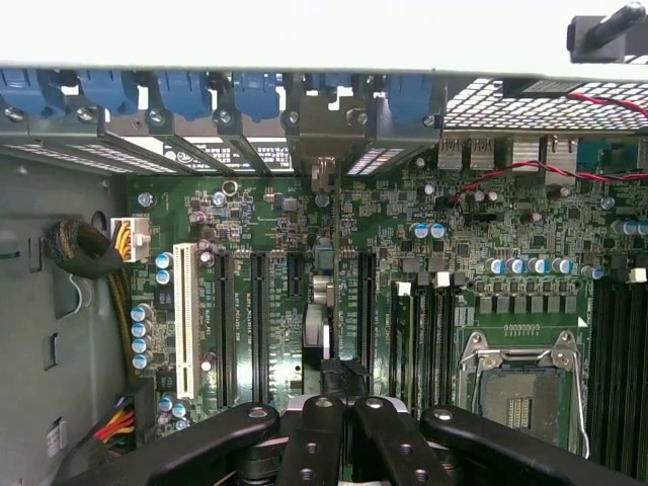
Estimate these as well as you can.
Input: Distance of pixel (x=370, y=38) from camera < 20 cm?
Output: Yes.
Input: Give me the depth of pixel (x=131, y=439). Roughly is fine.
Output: Approximately 21 cm.
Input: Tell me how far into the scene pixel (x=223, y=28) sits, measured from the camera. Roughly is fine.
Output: Approximately 8 cm.
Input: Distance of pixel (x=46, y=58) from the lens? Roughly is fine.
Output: Approximately 8 cm.
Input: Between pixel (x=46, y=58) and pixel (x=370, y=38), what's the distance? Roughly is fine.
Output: Approximately 6 cm.
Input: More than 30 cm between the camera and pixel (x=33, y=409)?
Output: No.
